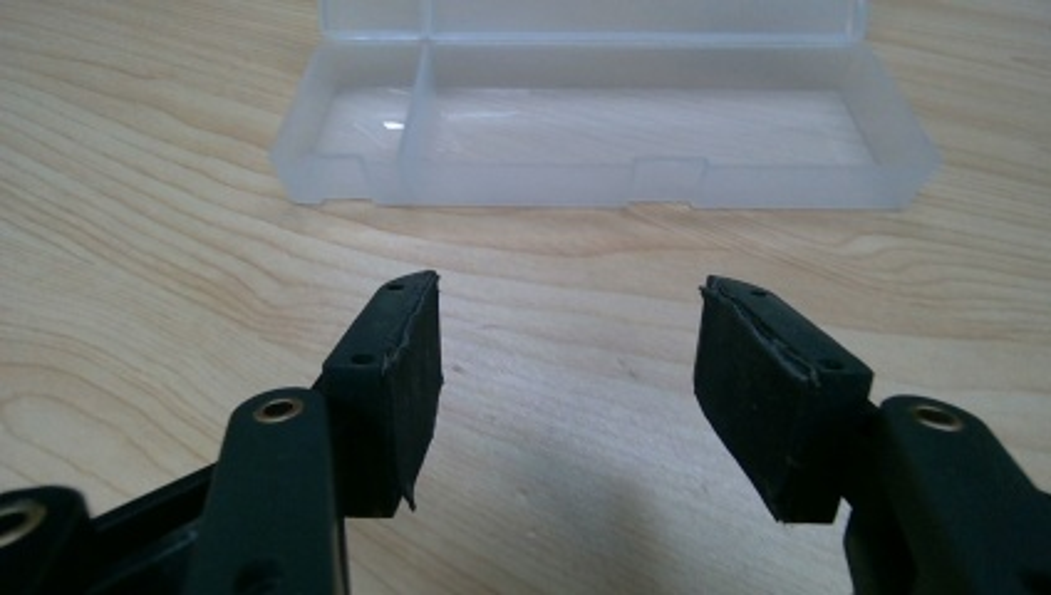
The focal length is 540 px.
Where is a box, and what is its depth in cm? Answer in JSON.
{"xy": [477, 102], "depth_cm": 21.7}
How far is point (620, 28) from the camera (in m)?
0.21
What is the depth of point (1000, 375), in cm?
14.6
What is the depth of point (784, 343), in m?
0.07
